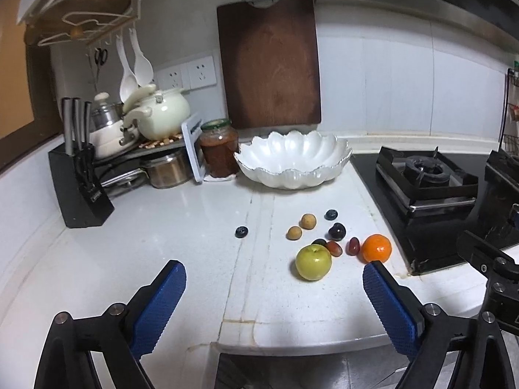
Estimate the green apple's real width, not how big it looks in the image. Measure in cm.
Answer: roughly 4.6 cm
